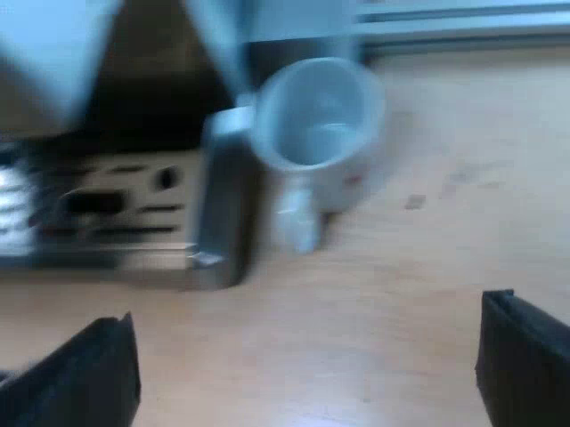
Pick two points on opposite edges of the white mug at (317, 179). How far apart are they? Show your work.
Real span ≈ 14.5 cm
Edges: (317, 58), (317, 245)
Span in pixels = 245 - 58 = 187 px
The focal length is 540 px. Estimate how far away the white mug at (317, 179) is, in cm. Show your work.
Distance = focal length · real span / span in pixels = 540 · 14.5 / 187 = 41.9 cm
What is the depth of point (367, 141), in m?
0.354
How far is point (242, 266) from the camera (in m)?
0.444
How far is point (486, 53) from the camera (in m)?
0.448
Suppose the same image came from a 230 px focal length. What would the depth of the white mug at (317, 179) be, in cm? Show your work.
Distance = focal length · real span / span in pixels = 230 · 14.5 / 187 = 17.8 cm
